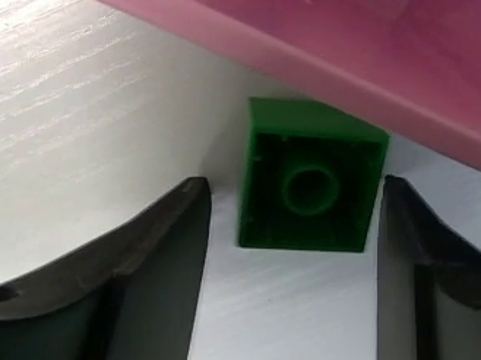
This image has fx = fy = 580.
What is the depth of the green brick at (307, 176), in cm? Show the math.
Real size ≈ 3.0 cm
Opposite edges: (247, 171), (378, 183)
Size in the image = sqrt((378 - 247)^2 + (183 - 171)^2) = 132 px
Depth = focal length * real size / size in the image = 580 * 3.0 / 132 = 13.2 cm
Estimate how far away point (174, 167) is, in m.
0.149
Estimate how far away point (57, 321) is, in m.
0.068
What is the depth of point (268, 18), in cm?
7.4
